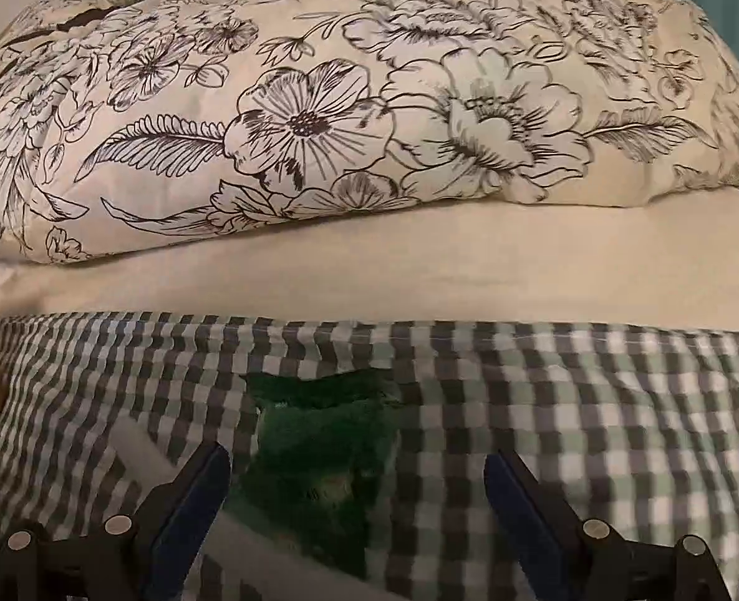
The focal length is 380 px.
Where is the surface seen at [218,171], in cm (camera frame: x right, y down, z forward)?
(-9.4, -8.4, 22.3)

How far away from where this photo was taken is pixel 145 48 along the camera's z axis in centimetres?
21.9

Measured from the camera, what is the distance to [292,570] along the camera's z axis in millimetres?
114

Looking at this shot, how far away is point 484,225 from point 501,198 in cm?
2.9

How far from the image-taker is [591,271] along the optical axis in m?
0.197

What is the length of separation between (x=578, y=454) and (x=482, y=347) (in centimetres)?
6.1

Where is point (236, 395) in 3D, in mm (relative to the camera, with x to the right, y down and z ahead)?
(-64, 45, 173)

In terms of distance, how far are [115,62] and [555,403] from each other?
0.383m

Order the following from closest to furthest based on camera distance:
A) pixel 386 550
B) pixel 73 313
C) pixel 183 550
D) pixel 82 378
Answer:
pixel 183 550
pixel 386 550
pixel 82 378
pixel 73 313

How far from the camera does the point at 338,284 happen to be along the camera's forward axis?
217mm

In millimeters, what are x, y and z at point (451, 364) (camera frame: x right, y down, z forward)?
(34, 26, 157)

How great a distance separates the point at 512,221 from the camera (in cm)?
23.7

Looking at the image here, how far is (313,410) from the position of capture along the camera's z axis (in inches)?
4.73

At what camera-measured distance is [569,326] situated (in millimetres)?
159

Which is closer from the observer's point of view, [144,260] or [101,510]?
[101,510]

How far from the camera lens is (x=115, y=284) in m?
0.259

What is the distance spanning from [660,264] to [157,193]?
0.335 meters

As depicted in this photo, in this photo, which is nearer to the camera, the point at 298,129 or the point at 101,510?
the point at 101,510

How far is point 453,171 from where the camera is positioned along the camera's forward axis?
22.7 centimetres

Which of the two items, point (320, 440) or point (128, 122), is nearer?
point (320, 440)

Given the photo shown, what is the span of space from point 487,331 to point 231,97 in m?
0.208

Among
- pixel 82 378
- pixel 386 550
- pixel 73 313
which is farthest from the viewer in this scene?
pixel 73 313

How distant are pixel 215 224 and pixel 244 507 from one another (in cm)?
18.8
